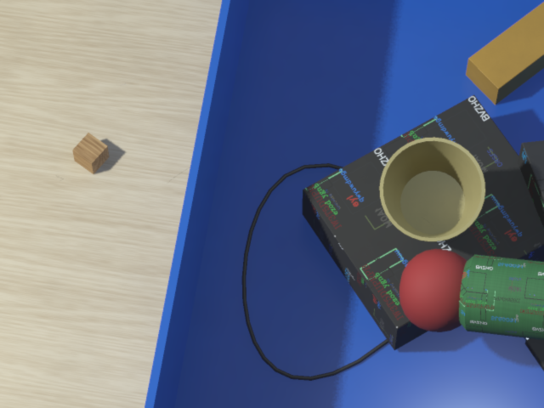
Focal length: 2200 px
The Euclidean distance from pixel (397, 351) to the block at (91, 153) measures 34 cm.
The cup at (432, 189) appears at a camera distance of 198 cm.
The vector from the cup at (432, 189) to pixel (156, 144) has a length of 28 cm.
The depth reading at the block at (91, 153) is 205 cm.
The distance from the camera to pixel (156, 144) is 208 cm.
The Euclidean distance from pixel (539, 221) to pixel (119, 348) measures 40 cm.
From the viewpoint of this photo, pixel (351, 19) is 214 cm away.
